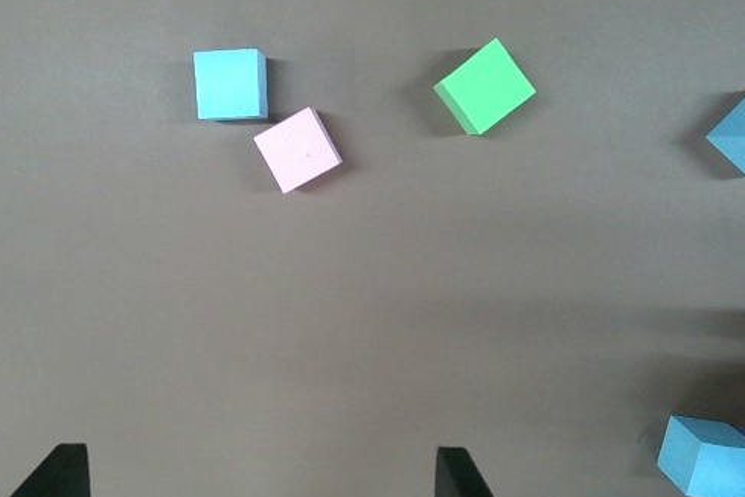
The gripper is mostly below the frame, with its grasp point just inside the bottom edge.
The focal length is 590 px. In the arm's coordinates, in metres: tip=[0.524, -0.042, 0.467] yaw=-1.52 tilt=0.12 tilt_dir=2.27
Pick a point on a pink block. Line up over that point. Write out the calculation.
Pink block: pixel (299, 151)
Spot straight below the gripper: (332, 244)
Error right in the picture ≈ -0.027 m
Error up in the picture ≈ 0.097 m
Picture right, in the arm's axes = (cos(yaw), sin(yaw)) = (cos(-1.52), sin(-1.52)) = (0.051, -0.999)
Picture up, in the arm's axes = (-sin(yaw), cos(yaw)) = (0.999, 0.051)
Move = error right · picture right + error up · picture up = -0.027 · (0.051, -0.999) + 0.097 · (0.999, 0.051) = (0.096, 0.032) m
New position = tip + move = (0.524, -0.042) + (0.096, 0.032) = (0.620, -0.010) m
Distance to move = √(0.096² + 0.032²) = 0.101 m
Lined up already (within 0.02 m)? 0.101 ≥ 0.02, so no
